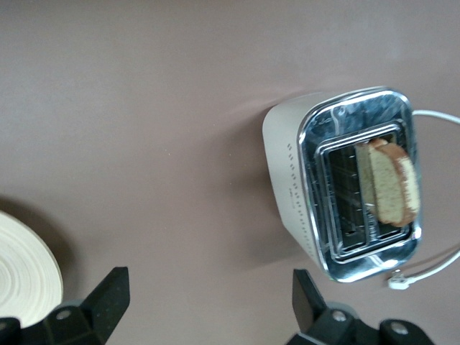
Getting the toaster at pixel (312, 132) to the bread at pixel (385, 167) means moving it which way on screen, right or left?
=> right
Is the bread at pixel (385, 167) narrow enough for fingers limited to a 0.13 metres opening?
=> yes
